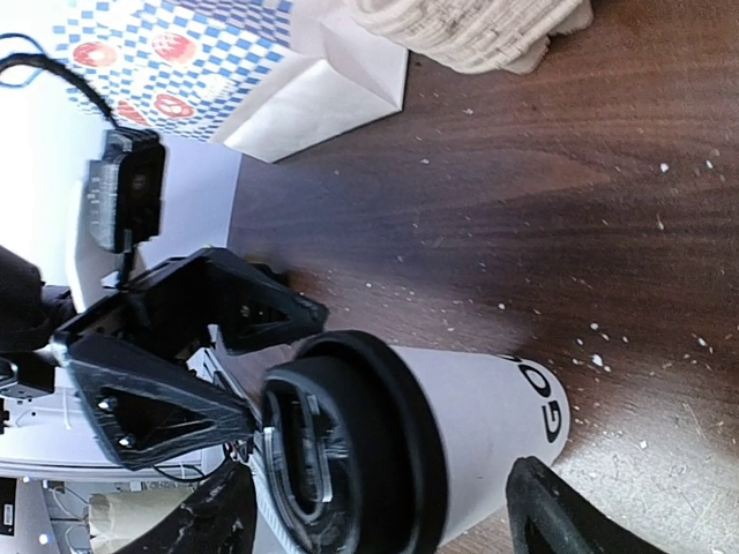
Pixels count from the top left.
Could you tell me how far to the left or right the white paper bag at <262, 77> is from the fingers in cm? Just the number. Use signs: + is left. 8.9
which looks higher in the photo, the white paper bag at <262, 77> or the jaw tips the white paper bag at <262, 77>
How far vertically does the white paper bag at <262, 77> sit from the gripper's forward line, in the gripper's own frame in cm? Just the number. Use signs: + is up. 12.0
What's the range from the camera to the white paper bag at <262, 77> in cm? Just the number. 26.9
